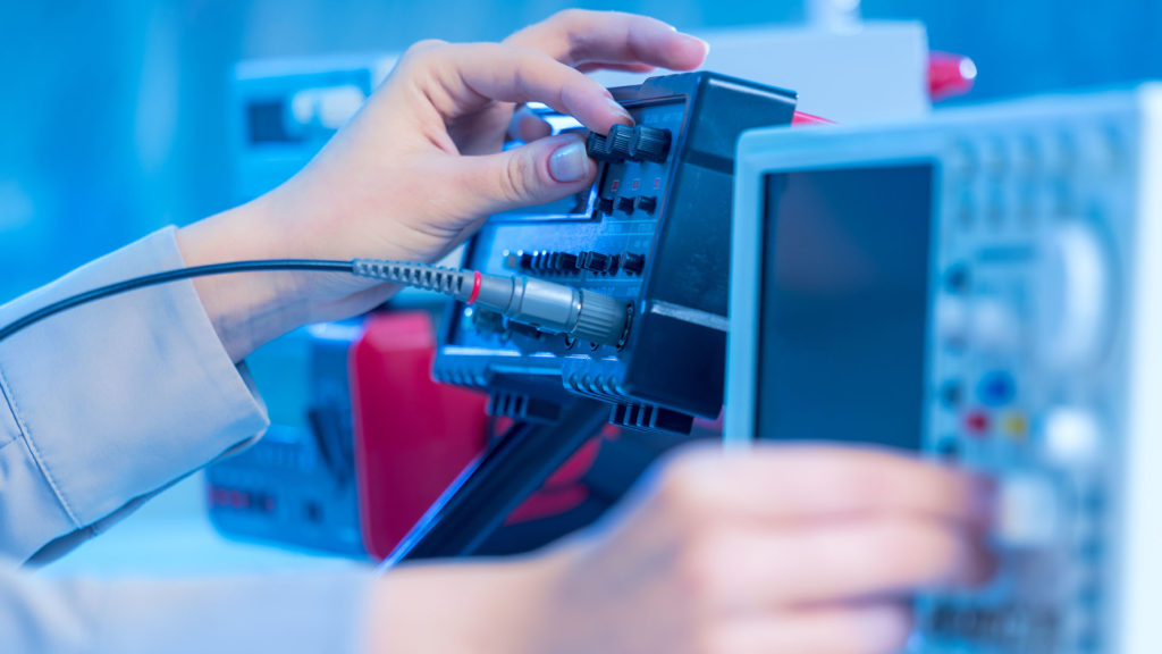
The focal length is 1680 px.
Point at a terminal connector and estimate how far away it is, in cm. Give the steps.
Pixel: (516, 299)
Edges: (355, 262), (628, 323)
Size in the image = √((628 - 355)² + (323 - 262)²) = 280 px
Real size ≈ 9.1 cm
Depth = focal length · real size / size in the image = 1680 · 9.1 / 280 = 54.6 cm
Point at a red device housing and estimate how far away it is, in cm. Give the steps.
Pixel: (405, 427)
Edges: (389, 553), (407, 313)
Size in the image = √((407 - 389)² + (553 - 313)²) = 241 px
Real size ≈ 12.6 cm
Depth = focal length · real size / size in the image = 1680 · 12.6 / 241 = 87.8 cm
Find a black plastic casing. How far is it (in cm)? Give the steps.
Pixel: (650, 295)
Edges: (529, 418), (752, 83)
Size in the image = √((752 - 529)² + (418 - 83)²) = 402 px
Real size ≈ 13.0 cm
Depth = focal length · real size / size in the image = 1680 · 13.0 / 402 = 54.3 cm
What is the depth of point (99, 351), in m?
0.621
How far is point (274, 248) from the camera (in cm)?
64.8
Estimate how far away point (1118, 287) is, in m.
0.396
